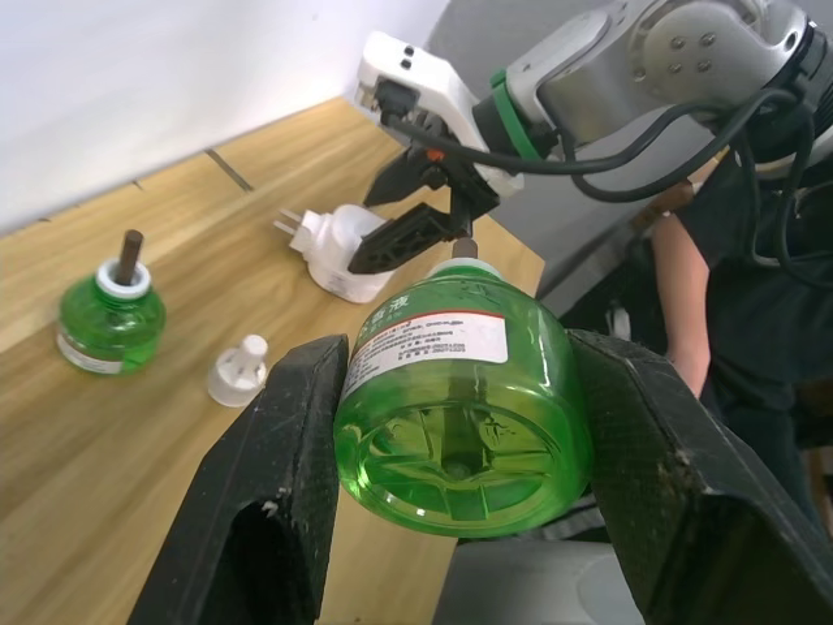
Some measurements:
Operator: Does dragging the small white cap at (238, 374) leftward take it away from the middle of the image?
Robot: yes
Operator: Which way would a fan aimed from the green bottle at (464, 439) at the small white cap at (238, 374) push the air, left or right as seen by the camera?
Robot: left
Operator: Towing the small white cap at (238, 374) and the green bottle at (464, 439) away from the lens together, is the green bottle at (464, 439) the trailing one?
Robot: yes
